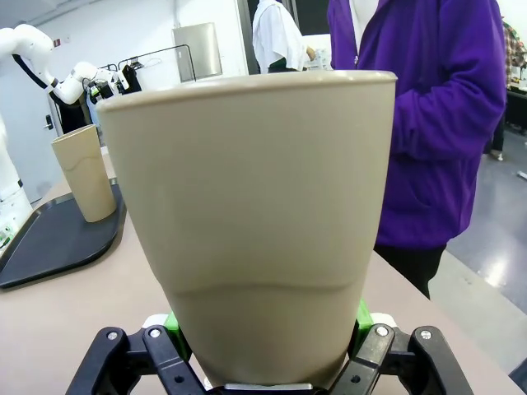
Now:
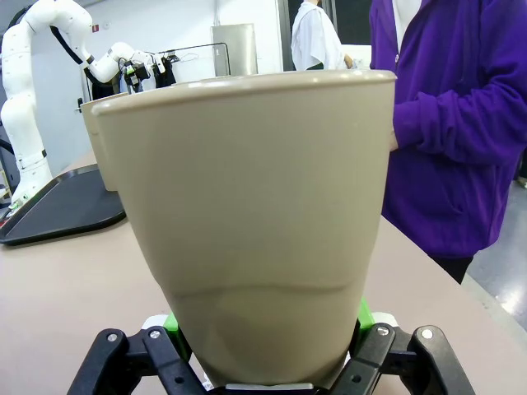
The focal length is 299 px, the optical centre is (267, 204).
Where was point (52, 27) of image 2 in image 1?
[14, 55]
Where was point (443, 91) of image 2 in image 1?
[403, 91]
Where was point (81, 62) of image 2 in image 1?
[45, 86]
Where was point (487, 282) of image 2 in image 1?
[467, 258]
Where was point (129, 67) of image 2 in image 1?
[93, 88]
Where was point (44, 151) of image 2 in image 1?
[19, 181]
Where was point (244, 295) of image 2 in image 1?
moved
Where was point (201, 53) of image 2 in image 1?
[164, 56]
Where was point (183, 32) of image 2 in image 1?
[144, 38]
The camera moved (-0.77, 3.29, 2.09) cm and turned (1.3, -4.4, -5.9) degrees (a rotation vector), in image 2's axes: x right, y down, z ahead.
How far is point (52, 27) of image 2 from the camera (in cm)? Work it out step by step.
Same point in image 1: (14, 55)
Lens distortion: too large to triangulate
Estimated depth ≈ 69.7 cm
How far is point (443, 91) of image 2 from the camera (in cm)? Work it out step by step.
Same point in image 1: (403, 91)
Lens distortion: too large to triangulate
Estimated depth ≈ 42.2 cm
